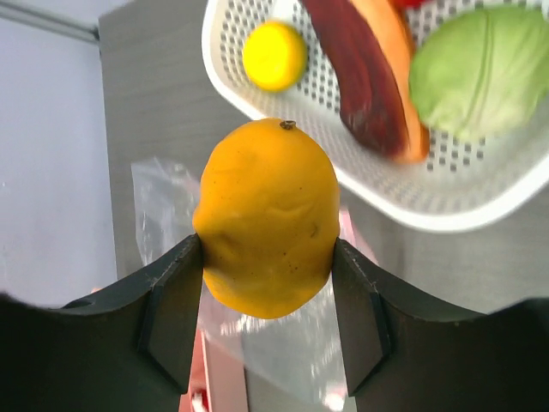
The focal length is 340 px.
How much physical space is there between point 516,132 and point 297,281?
0.268 metres

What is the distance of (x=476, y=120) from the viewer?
24.2 cm

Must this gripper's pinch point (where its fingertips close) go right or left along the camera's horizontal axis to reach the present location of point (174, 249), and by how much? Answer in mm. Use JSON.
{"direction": "left", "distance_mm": 34}

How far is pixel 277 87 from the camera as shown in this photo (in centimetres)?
37.2

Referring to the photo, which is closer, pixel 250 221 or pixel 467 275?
pixel 250 221

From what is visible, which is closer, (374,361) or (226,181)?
(374,361)

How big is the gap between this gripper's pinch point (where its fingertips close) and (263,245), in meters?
0.027

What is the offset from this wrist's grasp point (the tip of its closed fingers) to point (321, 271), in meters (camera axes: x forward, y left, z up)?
(-0.016, -0.021, -0.008)

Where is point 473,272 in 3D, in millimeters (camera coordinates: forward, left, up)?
(321, -191, -65)

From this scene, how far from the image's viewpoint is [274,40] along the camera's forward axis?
353 mm

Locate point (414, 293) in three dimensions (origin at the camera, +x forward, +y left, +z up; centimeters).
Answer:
(8.5, -3.6, -2.3)

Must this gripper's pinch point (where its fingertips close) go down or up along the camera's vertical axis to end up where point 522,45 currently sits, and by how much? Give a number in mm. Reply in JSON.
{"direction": "up", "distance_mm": 123}

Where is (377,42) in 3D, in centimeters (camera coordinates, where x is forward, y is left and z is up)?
(31.6, -9.7, 15.5)

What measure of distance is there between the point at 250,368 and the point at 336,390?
5.66 inches

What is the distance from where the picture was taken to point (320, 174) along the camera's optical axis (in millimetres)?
127

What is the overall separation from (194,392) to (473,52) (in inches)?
21.20

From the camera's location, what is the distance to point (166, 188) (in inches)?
22.85

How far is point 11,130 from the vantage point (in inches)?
23.86

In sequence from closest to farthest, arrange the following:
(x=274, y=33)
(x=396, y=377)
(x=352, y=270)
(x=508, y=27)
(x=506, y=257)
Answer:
(x=396, y=377) → (x=352, y=270) → (x=508, y=27) → (x=506, y=257) → (x=274, y=33)

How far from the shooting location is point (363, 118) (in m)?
0.335

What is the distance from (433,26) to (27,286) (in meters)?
0.785

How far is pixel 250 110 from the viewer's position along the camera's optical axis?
348mm

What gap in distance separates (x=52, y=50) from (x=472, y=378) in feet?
2.710

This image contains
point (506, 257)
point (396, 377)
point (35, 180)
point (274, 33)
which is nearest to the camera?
point (396, 377)

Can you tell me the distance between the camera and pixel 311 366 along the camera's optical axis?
44.4cm

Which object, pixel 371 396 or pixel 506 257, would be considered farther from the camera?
pixel 506 257

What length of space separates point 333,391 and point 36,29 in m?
0.796
